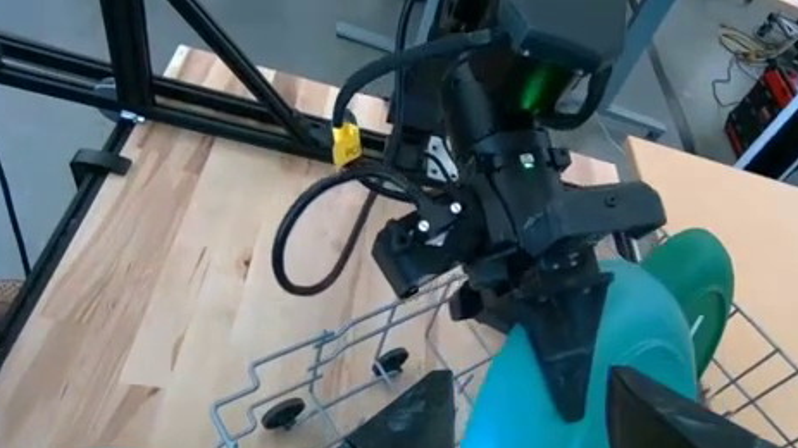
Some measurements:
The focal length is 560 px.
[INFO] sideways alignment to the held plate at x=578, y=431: right: 0.047 meters
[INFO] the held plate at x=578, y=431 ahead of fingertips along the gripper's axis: 0.166 meters
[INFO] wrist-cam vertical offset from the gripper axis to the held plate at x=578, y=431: down: 0.117 meters
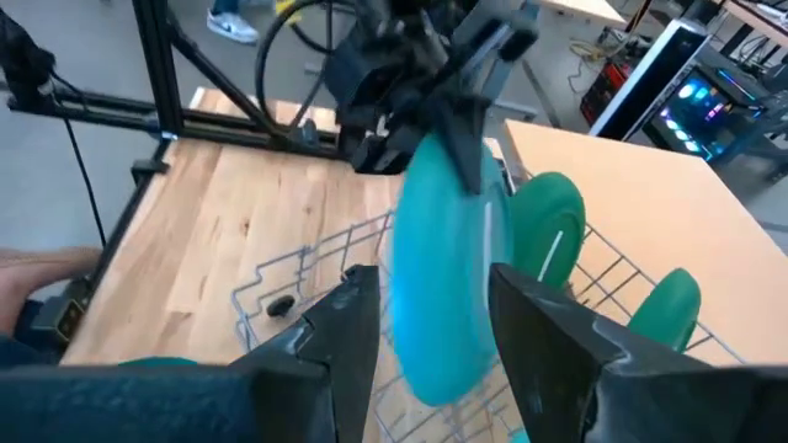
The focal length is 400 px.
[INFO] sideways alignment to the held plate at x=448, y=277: right: 0.027 meters
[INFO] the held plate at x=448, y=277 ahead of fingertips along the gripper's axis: 0.144 meters
